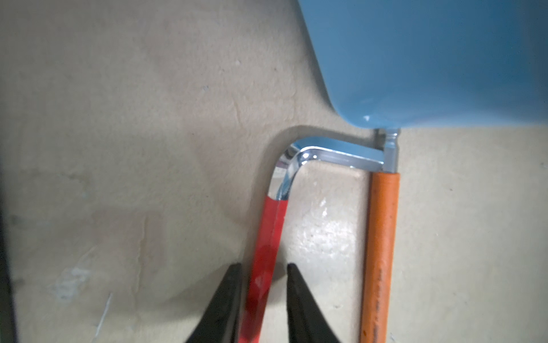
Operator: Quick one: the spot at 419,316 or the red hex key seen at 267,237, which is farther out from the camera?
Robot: The spot at 419,316 lies farther out.
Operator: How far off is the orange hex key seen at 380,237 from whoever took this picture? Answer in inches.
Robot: 3.7 inches from the camera.
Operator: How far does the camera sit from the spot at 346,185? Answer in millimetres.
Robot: Somewhere near 98 millimetres.
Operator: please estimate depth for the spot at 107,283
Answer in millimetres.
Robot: It's 91 millimetres away.
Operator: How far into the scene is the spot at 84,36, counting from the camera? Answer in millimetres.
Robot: Around 77 millimetres.
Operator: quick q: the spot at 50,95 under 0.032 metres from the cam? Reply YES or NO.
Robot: NO
